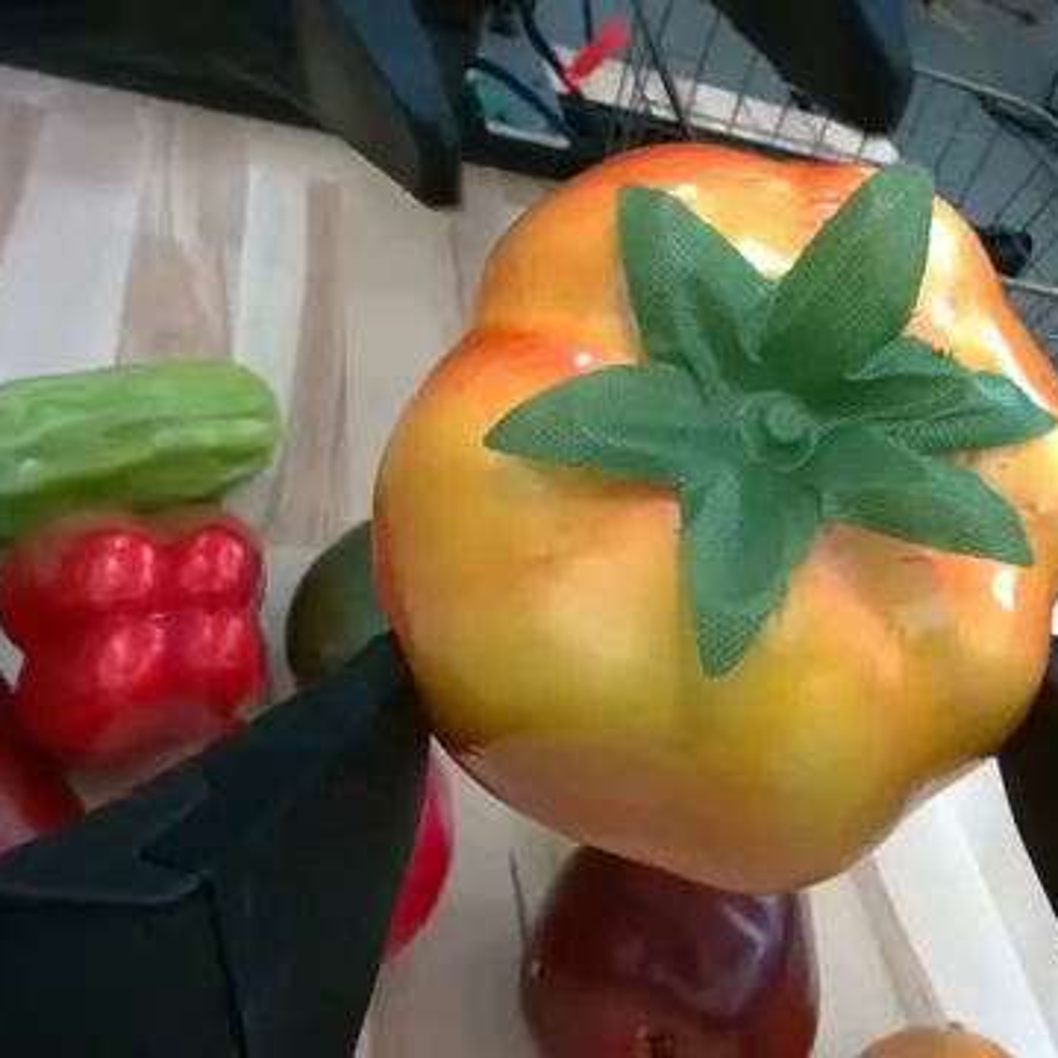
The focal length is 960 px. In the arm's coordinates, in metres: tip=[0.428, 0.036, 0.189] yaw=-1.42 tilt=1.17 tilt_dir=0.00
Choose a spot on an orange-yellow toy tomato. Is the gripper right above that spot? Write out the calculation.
Orange-yellow toy tomato: pixel (739, 486)
Spot straight below the gripper: (737, 684)
Error right in the picture ≈ -0.014 m
Error up in the picture ≈ -0.004 m
Picture right, in the arm's axes = (cos(yaw), sin(yaw)) = (cos(-1.42), sin(-1.42)) = (0.150, -0.989)
Picture up, in the arm's axes = (-sin(yaw), cos(yaw)) = (0.989, 0.150)
Move = error right · picture right + error up · picture up = -0.014 · (0.150, -0.989) + (-0.004) · (0.989, 0.150) = (-0.006, 0.013) m
Target = tip + move = (0.428, 0.036) + (-0.006, 0.013) = (0.422, 0.049) m
Distance to move = √((-0.006)² + 0.013²) = 0.014 m
Lined up (within 0.02 m)? 0.014 < 0.02, so yes
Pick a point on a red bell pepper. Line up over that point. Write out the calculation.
Red bell pepper: pixel (130, 589)
Spot straight below the gripper: (737, 684)
Error right in the picture ≈ -0.100 m
Error up in the picture ≈ 0.083 m
Picture right, in the arm's axes = (cos(yaw), sin(yaw)) = (cos(-1.42), sin(-1.42)) = (0.150, -0.989)
Picture up, in the arm's axes = (-sin(yaw), cos(yaw)) = (0.989, 0.150)
Move = error right · picture right + error up · picture up = -0.100 · (0.150, -0.989) + 0.083 · (0.989, 0.150) = (0.067, 0.111) m
Target = tip + move = (0.428, 0.036) + (0.067, 0.111) = (0.495, 0.147) m
Distance to move = √(0.067² + 0.111²) = 0.130 m
Lined up before moving (within 0.02 m)? 0.130 ≥ 0.02, so no
